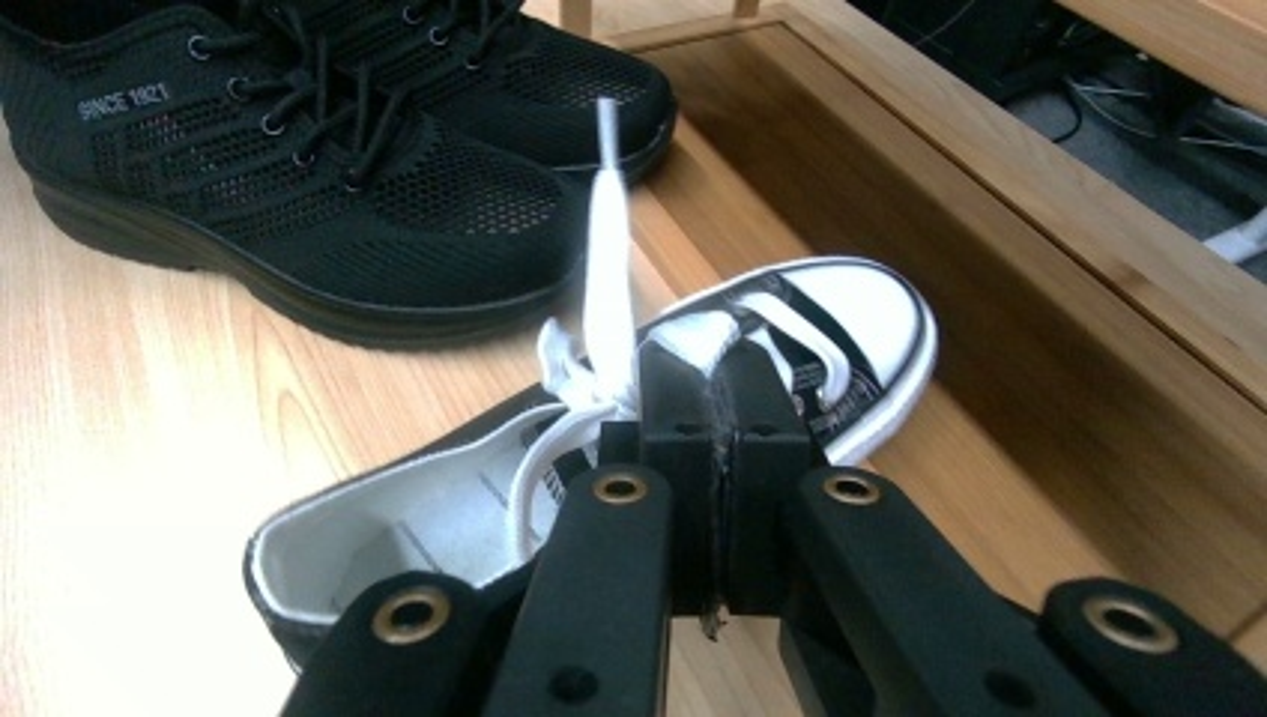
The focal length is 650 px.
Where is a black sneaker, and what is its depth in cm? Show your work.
Location: (216, 156)
Opposite edges: (236, 280), (324, 42)
Size in pixels = √((324 - 236)² + (280 - 42)²) = 254 px
Actual size ≈ 10.5 cm
Depth = focal length · actual size / size in pixels = 650 · 10.5 / 254 = 26.9 cm
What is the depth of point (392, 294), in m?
0.254
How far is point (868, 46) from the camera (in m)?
0.463
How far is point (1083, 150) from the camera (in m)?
1.500
